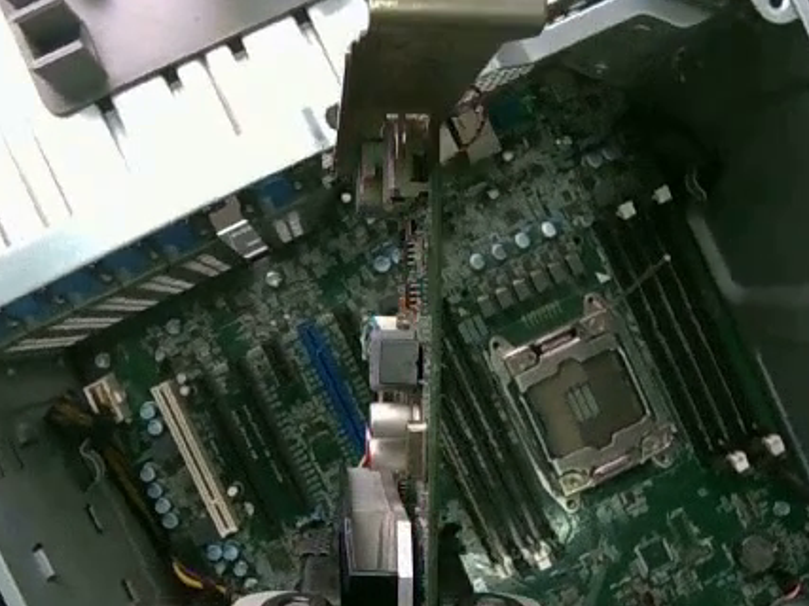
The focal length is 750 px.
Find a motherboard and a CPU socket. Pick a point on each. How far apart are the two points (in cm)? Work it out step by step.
Motherboard: at (612, 449), depth ~ 39.4 cm
CPU socket: at (571, 383), depth ~ 39.5 cm
Offset across the image ~ 4.1 cm
Depth offset = 39.5 - 39.4 = 0.1 cm
Distance = sqrt(offset across the image**2 + depth offset**2) = sqrt(4.1**2 + 0.1**2) = 4.1 cm
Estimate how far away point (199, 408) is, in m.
0.395
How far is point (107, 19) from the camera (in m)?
0.408
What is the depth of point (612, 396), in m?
0.395
